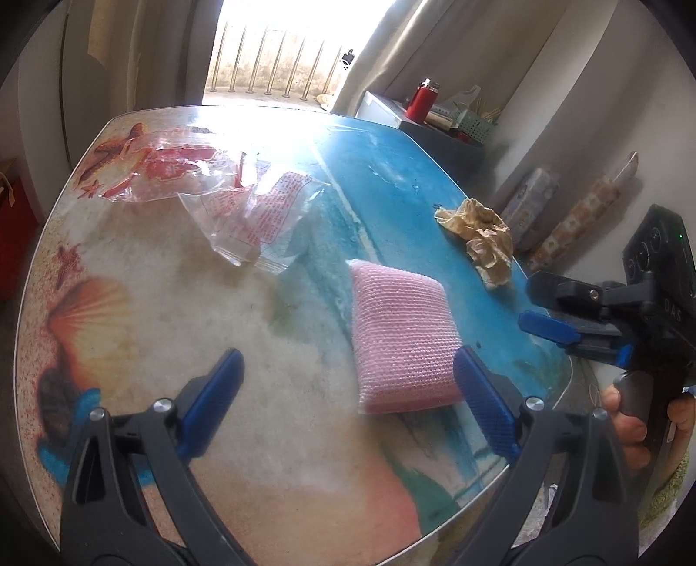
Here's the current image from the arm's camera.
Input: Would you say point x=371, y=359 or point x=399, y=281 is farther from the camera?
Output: point x=399, y=281
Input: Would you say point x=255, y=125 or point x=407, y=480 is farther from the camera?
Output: point x=255, y=125
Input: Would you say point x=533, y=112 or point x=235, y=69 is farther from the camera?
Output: point x=235, y=69
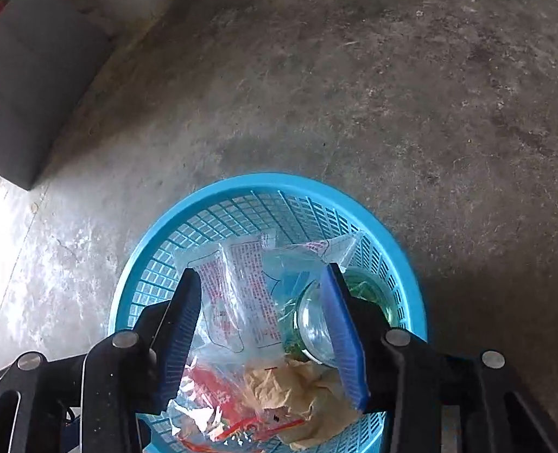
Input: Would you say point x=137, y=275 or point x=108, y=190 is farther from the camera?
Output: point x=108, y=190
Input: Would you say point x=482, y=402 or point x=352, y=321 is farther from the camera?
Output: point x=352, y=321
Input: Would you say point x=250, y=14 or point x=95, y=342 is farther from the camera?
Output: point x=250, y=14
